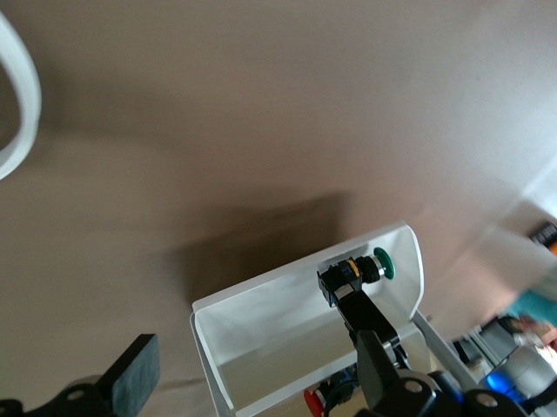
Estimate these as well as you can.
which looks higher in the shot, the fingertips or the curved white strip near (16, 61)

the curved white strip near (16, 61)

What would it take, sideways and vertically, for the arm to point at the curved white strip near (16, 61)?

15.2 centimetres to the left, 15.1 centimetres up

